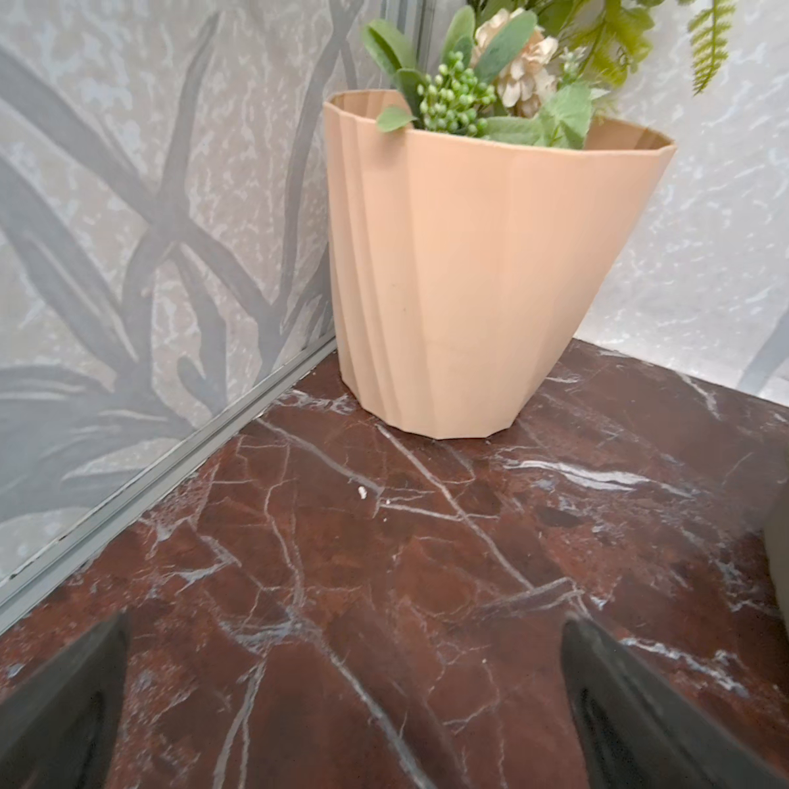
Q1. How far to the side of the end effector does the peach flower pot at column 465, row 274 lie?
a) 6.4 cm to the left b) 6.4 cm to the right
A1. b)

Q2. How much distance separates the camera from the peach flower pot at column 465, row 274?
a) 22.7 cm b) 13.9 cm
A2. a)

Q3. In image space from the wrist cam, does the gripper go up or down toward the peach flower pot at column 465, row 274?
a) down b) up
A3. b)

